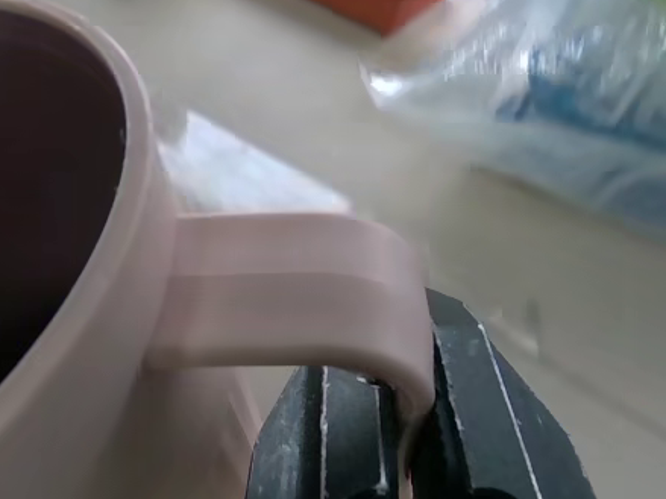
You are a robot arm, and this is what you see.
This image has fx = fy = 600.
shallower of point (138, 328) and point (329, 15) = point (138, 328)
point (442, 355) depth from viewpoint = 0.07 m
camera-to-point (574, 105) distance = 0.26 m
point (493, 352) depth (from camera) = 0.07 m
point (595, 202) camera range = 0.28 m
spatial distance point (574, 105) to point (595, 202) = 0.05 m
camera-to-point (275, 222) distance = 0.07 m
